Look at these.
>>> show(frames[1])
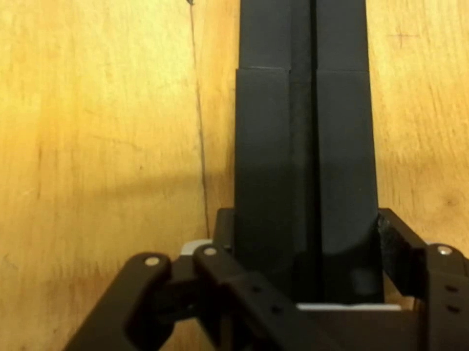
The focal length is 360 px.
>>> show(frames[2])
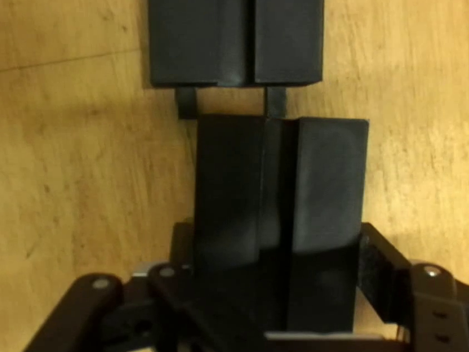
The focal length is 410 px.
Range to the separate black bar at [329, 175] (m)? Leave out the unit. 0.15
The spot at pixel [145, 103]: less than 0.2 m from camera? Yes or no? yes
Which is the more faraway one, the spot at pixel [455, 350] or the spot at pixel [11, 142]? spot at pixel [11, 142]
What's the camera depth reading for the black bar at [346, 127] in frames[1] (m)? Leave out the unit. 0.16
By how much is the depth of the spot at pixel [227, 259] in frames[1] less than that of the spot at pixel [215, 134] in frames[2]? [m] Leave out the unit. 0.03
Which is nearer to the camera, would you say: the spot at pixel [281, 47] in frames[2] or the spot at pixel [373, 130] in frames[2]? spot at pixel [281, 47] in frames[2]
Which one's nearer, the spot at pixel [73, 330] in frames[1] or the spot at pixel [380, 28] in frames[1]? spot at pixel [73, 330] in frames[1]
